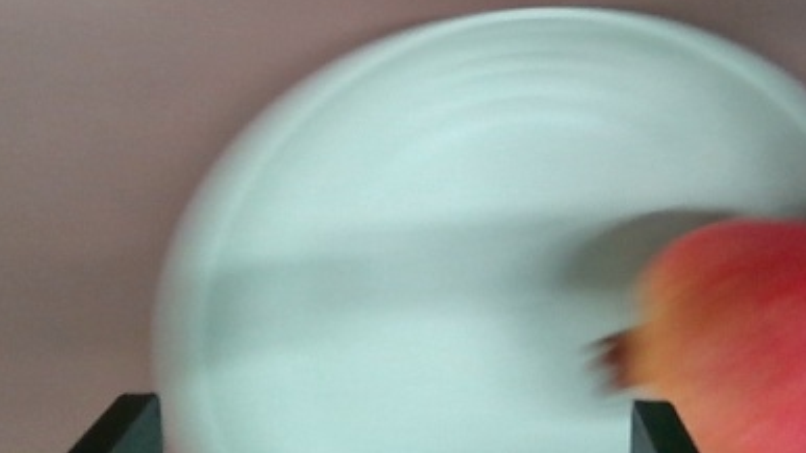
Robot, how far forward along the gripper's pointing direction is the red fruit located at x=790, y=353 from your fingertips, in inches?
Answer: Around 1.5 in forward.
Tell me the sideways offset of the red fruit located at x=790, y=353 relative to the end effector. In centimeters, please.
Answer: 9.6 cm to the right, more or less.
